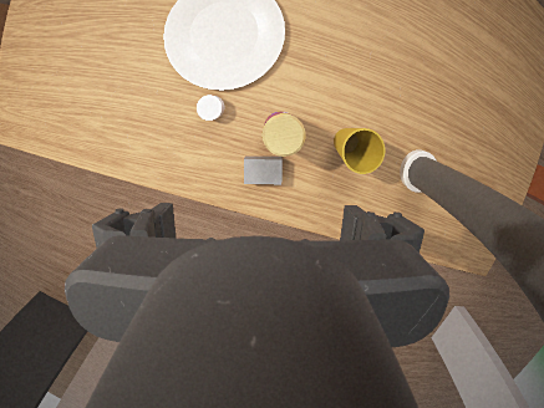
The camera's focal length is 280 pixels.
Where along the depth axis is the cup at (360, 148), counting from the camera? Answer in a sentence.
From the lens, the cup at (360, 148) is about 51.3 centimetres away.
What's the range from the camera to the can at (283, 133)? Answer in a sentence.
Along the camera's viewing axis, the can at (283, 133) is 40.8 centimetres out.
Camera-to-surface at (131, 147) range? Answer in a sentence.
Measured from the camera, the surface at (131, 147) is 53.1 centimetres away.
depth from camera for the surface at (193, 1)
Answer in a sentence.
From the viewpoint of this photo, the surface at (193, 1) is 41.8 centimetres away.
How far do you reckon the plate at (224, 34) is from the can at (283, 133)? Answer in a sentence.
Taking depth into account, the plate at (224, 34) and the can at (283, 133) are 24.1 centimetres apart.
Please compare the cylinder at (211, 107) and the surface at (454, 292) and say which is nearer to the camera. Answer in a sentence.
Comparing the cylinder at (211, 107) and the surface at (454, 292), the smaller distance from the camera belongs to the cylinder at (211, 107).
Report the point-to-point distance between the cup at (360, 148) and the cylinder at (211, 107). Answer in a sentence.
In the real scene, the cup at (360, 148) and the cylinder at (211, 107) are separated by 29.1 centimetres, point to point.
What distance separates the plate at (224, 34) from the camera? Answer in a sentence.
From the lens, the plate at (224, 34) is about 45.2 centimetres away.
